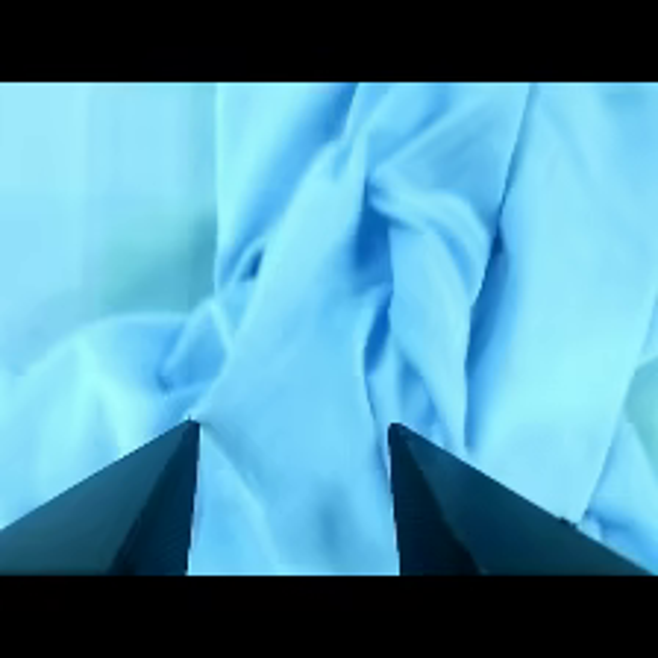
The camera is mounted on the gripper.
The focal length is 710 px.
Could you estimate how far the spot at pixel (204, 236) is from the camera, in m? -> Close to 0.240 m.
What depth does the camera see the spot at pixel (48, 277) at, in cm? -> Around 24.1 cm.
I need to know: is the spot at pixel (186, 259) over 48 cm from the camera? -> no
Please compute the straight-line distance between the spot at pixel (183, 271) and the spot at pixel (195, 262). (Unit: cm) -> I get 0.5 cm.
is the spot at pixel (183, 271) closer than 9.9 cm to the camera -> no
